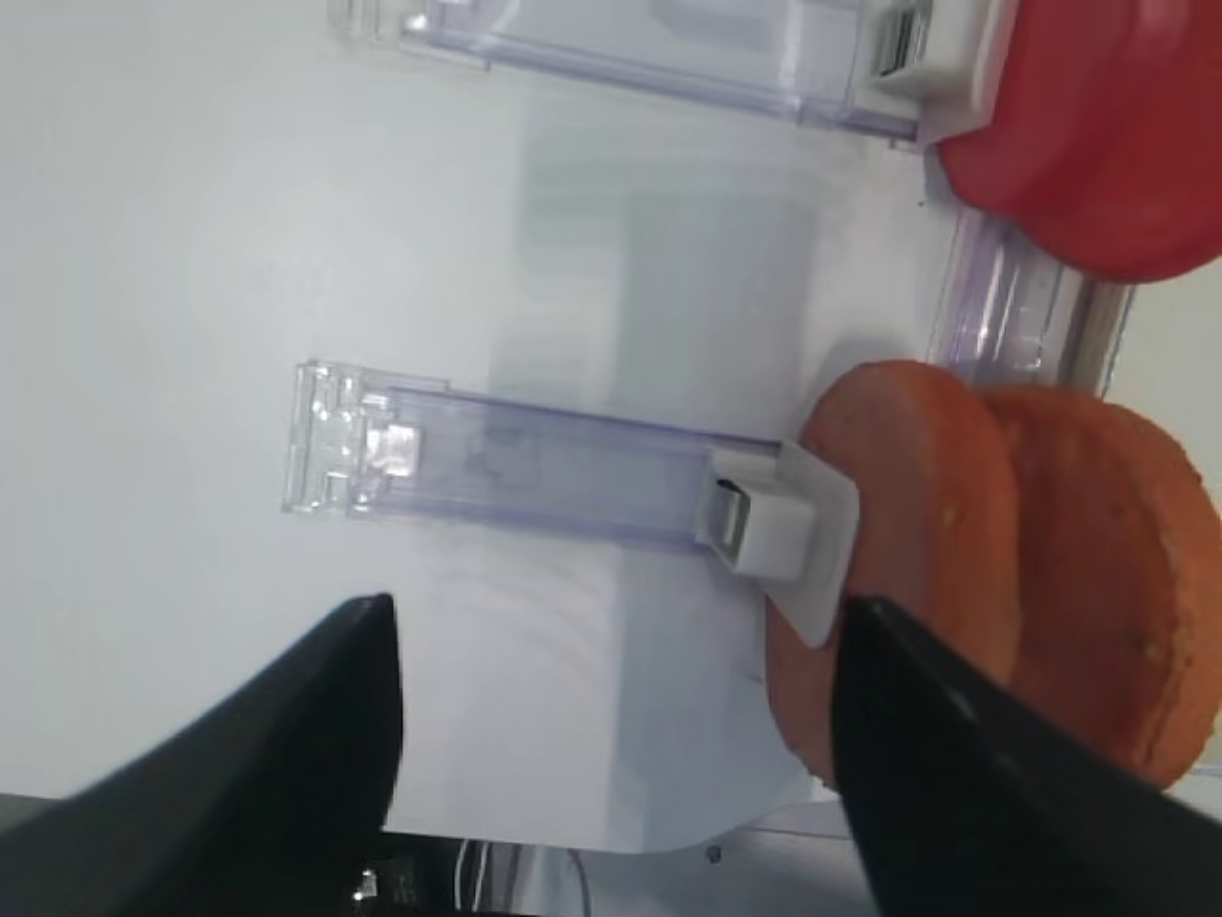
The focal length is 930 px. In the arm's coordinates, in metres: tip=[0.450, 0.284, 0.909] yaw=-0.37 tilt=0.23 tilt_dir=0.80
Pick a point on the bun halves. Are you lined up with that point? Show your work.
Bun halves: pixel (993, 562)
Spot straight below the gripper: (568, 442)
Offset right in the image ~ 0.069 m
Offset up in the image ~ -0.004 m
Image right, in the arm's axes = (cos(yaw), sin(yaw)) = (cos(-0.37), sin(-0.37)) = (0.932, -0.362)
Image up, in the arm's axes = (-sin(yaw), cos(yaw)) = (0.362, 0.932)
Move = offset right * image right + offset up * image up = 0.069 * (0.932, -0.362) + (-0.004) * (0.362, 0.932) = (0.063, -0.029) m
New position = tip + move = (0.450, 0.284) + (0.063, -0.029) = (0.513, 0.255) m
Length of the move = sqrt(0.063**2 + (-0.029)**2) = 0.069 m
Lined up (within 0.02 m)? 0.069 >= 0.02, so no
